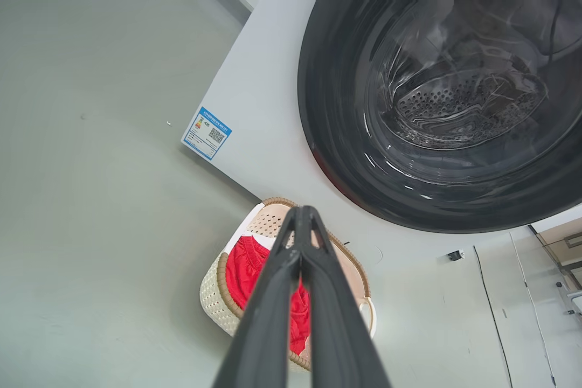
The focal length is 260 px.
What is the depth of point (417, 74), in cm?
39.7
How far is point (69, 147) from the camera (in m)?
0.43
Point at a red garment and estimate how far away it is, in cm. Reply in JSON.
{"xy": [247, 257], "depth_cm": 48.4}
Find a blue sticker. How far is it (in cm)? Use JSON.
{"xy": [209, 132], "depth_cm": 51.5}
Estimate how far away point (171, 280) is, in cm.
44.5
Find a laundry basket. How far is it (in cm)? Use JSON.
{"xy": [221, 303], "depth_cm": 36.4}
